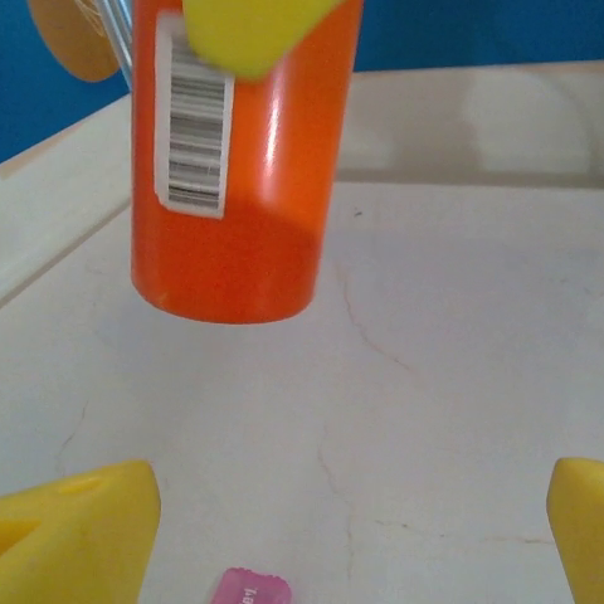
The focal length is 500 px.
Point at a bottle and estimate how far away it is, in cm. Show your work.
Pixel: (237, 164)
Edge pixels: (132, 161), (335, 161)
Apparent size = 335 − 132 = 203 px
True size ≈ 4.8 cm
Depth = focal length × true size / apparent size = 500 × 4.8 / 203 = 11.8 cm
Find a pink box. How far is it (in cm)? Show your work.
Pixel: (249, 588)
Edge pixels: (218, 585), (288, 585)
Apparent size = 288 − 218 = 70 px
True size ≈ 4.0 cm
Depth = focal length × true size / apparent size = 500 × 4.0 / 70 = 28.6 cm
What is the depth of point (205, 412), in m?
0.400
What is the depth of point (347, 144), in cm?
70.7
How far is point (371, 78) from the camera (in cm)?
64.0
